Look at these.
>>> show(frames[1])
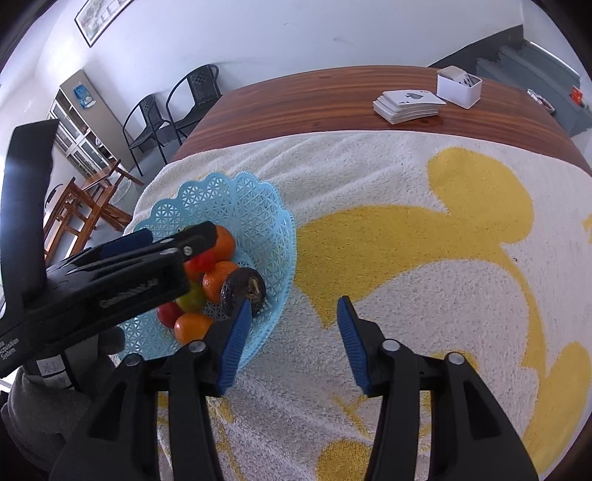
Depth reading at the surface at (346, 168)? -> 24.8 cm
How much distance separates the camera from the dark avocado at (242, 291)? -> 16.1 cm
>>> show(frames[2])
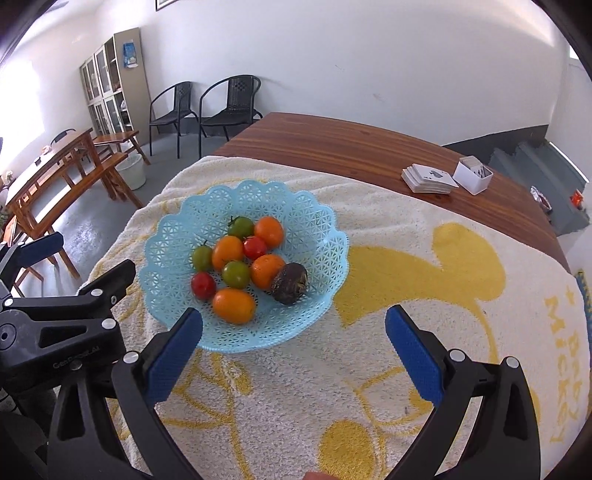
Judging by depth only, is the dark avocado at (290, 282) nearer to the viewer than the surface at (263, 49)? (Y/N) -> Y
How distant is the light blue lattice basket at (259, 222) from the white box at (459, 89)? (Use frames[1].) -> 41.8 cm
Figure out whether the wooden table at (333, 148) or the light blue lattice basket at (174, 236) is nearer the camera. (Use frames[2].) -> The light blue lattice basket
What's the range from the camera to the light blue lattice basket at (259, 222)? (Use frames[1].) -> 21.6 cm
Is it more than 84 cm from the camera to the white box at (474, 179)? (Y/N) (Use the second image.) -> N
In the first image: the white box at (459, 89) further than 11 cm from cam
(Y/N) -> Y
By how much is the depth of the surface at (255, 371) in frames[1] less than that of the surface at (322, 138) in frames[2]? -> 36.0 cm
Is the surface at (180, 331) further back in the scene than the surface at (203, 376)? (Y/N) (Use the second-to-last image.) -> Y
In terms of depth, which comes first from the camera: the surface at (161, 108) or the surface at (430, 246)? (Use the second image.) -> The surface at (430, 246)
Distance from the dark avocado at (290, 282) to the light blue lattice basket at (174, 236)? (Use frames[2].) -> 15.4 cm
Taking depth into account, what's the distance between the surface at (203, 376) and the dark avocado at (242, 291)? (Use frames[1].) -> 9.9 cm
